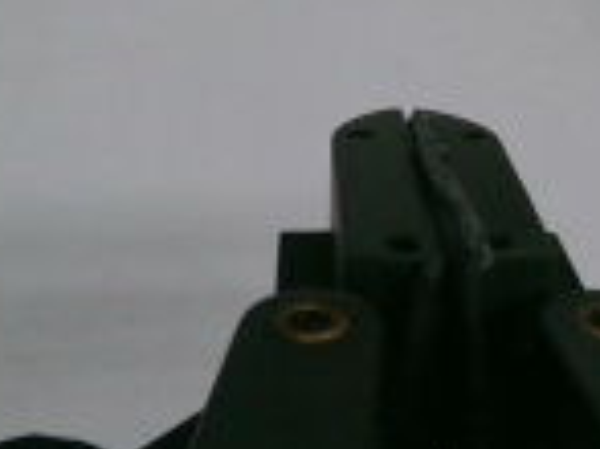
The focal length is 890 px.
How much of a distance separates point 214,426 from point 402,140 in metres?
0.060

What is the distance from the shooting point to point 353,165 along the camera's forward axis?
10.6 centimetres

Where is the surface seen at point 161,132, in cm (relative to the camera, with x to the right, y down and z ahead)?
(-3.2, -2.1, 20.5)

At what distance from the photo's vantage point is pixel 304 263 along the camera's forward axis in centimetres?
9.3

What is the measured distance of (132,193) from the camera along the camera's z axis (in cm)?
19.5

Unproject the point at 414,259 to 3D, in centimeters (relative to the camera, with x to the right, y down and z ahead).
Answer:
(1.1, 0.3, 8.6)

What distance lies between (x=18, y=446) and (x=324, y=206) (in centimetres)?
14.8

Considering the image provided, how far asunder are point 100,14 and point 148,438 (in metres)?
0.104

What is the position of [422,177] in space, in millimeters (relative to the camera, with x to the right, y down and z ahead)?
(15, -6, 104)

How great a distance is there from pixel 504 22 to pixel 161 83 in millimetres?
110

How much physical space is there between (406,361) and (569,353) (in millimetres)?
19

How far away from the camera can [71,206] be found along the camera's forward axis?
7.47 inches

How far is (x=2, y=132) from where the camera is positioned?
19.3 centimetres

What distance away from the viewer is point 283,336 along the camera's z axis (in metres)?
0.075

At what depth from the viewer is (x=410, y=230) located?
0.296 ft

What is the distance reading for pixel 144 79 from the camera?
0.691 feet

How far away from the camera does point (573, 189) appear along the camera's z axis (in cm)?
23.8
